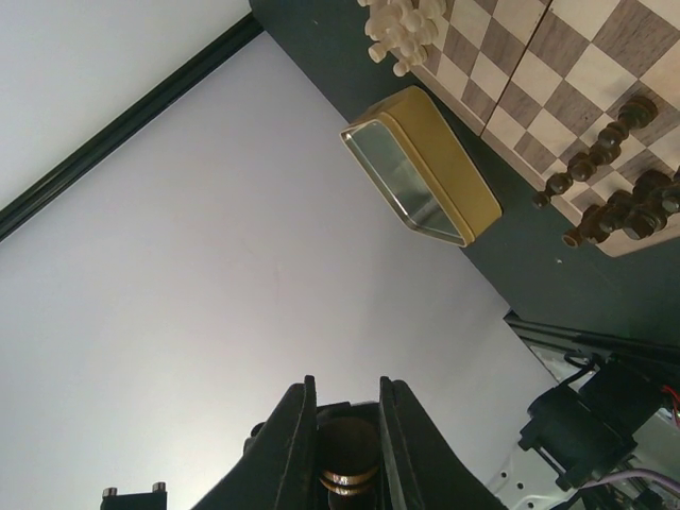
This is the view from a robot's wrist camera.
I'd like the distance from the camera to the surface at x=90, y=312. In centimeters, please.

~75.8 centimeters

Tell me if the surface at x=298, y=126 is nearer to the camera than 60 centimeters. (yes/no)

No

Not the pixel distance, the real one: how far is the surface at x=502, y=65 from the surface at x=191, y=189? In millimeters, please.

~630 millimeters

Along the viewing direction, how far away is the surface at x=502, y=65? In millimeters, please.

~272 millimeters

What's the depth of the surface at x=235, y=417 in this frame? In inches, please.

~29.6 inches

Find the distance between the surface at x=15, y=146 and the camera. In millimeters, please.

~638 millimeters

